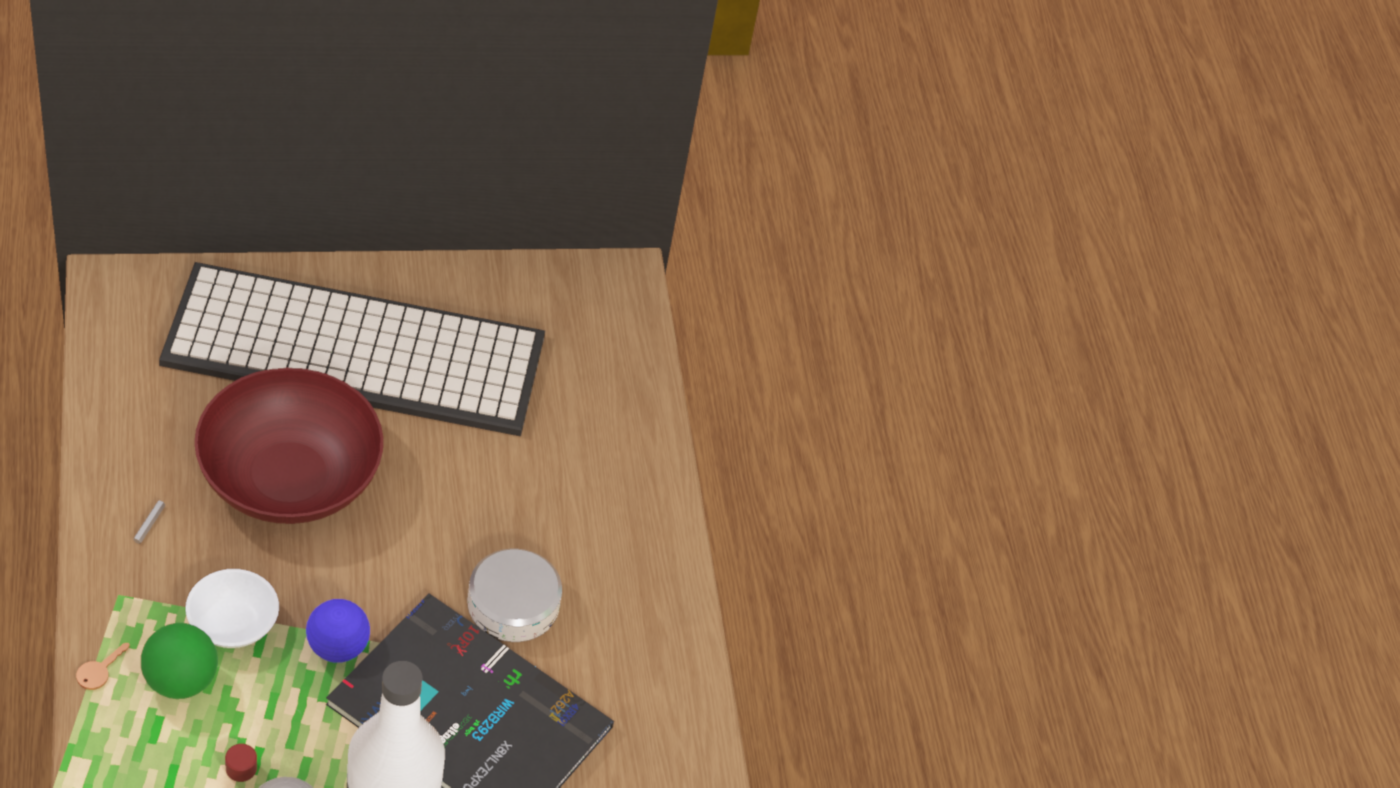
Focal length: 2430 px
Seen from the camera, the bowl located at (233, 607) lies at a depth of 220 centimetres.
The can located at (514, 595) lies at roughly 222 centimetres from the camera.
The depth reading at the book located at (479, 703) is 217 centimetres.
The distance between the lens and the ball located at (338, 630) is 215 centimetres.
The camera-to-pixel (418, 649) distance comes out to 219 centimetres.
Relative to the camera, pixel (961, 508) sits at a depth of 330 centimetres.
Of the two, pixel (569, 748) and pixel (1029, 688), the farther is pixel (1029, 688).
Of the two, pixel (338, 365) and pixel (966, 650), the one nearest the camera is pixel (338, 365).
